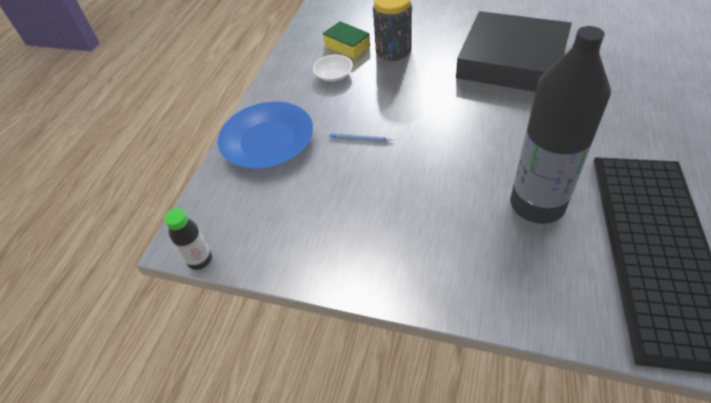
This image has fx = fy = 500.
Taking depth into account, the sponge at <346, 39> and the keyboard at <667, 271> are 761 millimetres apart.
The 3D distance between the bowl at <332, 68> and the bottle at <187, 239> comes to 545 millimetres.
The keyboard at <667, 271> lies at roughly 703 millimetres from the camera.
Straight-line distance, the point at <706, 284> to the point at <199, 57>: 2460 millimetres.
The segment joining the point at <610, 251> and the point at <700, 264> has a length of 111 millimetres.
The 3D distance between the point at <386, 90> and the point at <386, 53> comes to 104 millimetres.
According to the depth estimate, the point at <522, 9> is 1188 millimetres from the camera.
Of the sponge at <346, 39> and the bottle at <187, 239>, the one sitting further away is the sponge.
